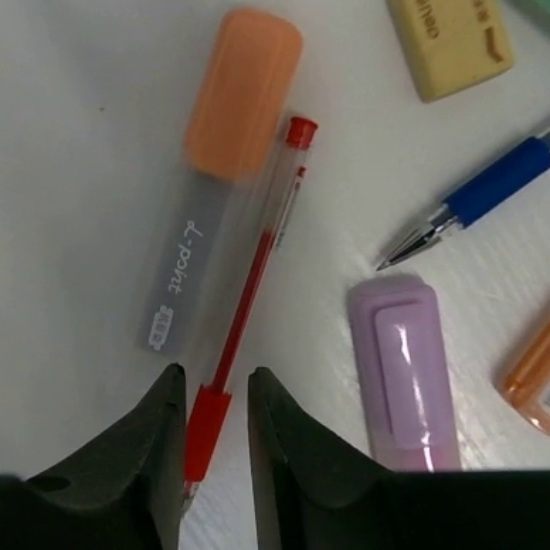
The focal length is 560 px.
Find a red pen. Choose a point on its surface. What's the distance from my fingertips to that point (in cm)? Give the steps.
Where the fingertips would meet: pixel (216, 377), depth ~ 14.9 cm
Red pen: pixel (211, 401), depth ~ 17.0 cm
Forward = object depth - fingertip depth = 17.0 - 14.9 = 2.1 cm
Right of the fingertips ~ -0.2 cm
Down from the fingertips ~ 1.1 cm
Total distance = sqrt(forward**2 + right**2 + down**2) = sqrt(2.1**2 + (-0.2)**2 + 1.1**2) = 2.4 cm
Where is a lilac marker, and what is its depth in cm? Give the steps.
Position in the image: (394, 318)
Opposite edges: (360, 382), (447, 370)
Span in the image = sqrt((447 - 360)**2 + (382 - 370)**2) = 88 px
Actual span ~ 2.4 cm
Distance = focal length * actual span / span in the image = 560 * 2.4 / 88 = 15.3 cm
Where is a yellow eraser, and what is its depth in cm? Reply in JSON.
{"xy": [445, 9], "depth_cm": 14.2}
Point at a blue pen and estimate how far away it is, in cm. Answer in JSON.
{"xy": [536, 153], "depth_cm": 14.8}
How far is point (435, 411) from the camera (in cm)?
15.5
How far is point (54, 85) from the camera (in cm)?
16.5
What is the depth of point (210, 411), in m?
0.170
